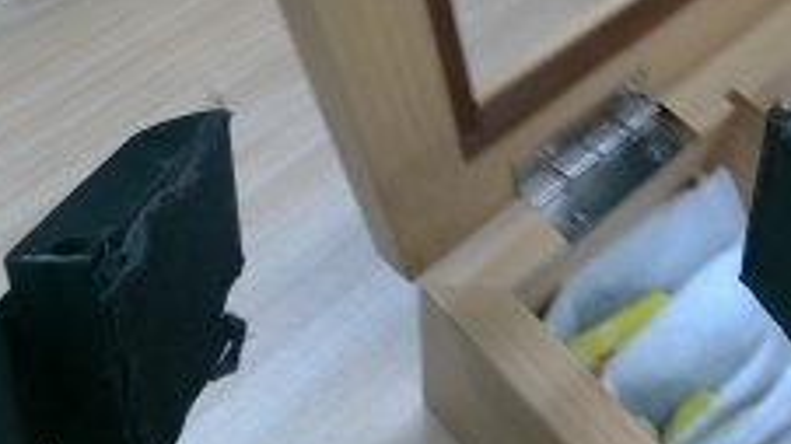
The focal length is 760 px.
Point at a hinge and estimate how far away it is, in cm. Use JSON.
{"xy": [593, 166], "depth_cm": 15.5}
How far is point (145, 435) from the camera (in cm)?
7.5
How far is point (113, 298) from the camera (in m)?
0.071
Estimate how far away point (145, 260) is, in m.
0.076
